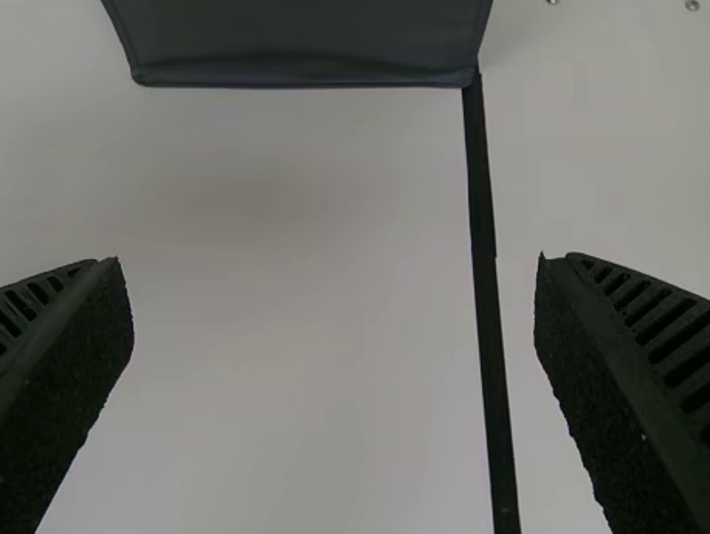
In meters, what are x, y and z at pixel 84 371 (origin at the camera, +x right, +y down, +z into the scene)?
(-0.043, 0.017, 0.100)

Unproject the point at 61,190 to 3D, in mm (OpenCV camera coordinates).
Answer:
(-234, -61, 488)

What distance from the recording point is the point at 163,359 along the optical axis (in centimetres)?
43.8

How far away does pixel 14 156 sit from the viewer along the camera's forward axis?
0.500 metres

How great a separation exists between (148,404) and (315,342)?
0.398ft

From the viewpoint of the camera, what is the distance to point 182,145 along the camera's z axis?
50.5cm

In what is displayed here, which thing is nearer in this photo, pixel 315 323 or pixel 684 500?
pixel 684 500

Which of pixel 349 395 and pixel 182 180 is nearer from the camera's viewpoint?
pixel 349 395

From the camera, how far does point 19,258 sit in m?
0.466

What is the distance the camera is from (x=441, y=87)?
52.9 centimetres

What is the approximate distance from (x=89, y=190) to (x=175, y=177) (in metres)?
0.068

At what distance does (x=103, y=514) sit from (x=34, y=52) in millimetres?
397

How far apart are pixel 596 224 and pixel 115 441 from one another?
390mm

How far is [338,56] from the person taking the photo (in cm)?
49.3

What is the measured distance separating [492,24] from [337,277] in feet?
0.964

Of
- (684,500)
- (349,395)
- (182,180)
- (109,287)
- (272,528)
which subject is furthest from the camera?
(182,180)

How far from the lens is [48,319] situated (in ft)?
0.309

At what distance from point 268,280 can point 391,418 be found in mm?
135

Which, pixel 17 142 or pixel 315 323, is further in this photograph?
pixel 17 142

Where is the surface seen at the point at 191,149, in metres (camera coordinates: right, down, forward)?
(-0.135, -0.097, 0.503)

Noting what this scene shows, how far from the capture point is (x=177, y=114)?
51.6 cm

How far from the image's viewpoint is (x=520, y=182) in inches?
19.49

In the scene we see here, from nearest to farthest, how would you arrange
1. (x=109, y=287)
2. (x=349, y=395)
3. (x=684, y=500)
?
(x=684, y=500) < (x=109, y=287) < (x=349, y=395)
